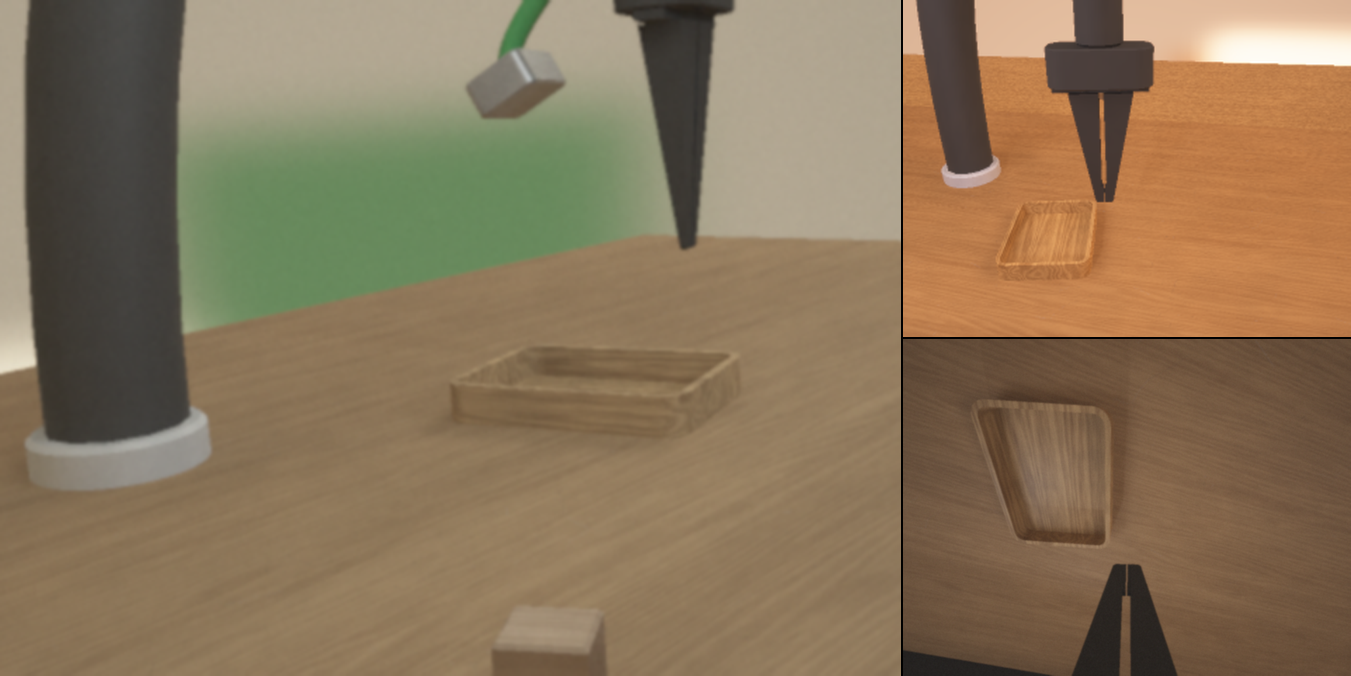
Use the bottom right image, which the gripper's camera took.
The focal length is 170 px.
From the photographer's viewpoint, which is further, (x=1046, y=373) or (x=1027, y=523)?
(x=1027, y=523)

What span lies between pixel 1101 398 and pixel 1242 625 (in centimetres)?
38.0

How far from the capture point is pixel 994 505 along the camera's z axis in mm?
191

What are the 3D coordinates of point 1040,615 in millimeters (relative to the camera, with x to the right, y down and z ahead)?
(-147, 182, 294)

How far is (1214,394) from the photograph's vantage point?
0.441ft

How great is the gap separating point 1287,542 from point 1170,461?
17.2 centimetres

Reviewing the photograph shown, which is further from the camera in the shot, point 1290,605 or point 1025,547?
point 1290,605

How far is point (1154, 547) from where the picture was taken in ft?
0.695

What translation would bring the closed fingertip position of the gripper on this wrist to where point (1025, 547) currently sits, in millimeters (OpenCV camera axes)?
(-129, 10, 99)

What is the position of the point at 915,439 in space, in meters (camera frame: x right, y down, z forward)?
(-0.195, -0.062, 0.160)

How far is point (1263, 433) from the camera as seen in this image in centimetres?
14.6

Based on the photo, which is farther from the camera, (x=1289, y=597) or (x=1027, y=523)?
(x=1289, y=597)

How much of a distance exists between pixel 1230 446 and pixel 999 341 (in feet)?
0.641

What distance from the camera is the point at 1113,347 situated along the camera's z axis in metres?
0.123

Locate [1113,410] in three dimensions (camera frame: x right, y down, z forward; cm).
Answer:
(-1.1, -7.9, 14.2)

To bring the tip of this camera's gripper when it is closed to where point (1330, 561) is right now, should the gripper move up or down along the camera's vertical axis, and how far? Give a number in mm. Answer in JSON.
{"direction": "down", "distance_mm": 26}

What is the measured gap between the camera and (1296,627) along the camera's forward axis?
28.3cm

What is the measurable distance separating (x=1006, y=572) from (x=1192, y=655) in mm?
376

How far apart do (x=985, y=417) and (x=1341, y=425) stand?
0.286 m

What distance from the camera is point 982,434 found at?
0.444 ft

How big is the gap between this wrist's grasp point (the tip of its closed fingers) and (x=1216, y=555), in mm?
145

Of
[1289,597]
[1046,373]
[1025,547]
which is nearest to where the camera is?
[1046,373]

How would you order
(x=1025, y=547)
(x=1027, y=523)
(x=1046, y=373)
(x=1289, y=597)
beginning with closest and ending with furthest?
(x=1046, y=373) → (x=1027, y=523) → (x=1025, y=547) → (x=1289, y=597)

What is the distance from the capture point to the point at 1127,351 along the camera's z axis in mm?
124

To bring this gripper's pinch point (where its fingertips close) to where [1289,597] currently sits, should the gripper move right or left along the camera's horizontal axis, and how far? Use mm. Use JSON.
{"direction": "right", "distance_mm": 232}

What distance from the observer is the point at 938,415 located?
14.9 cm

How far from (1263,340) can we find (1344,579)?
11.86 inches
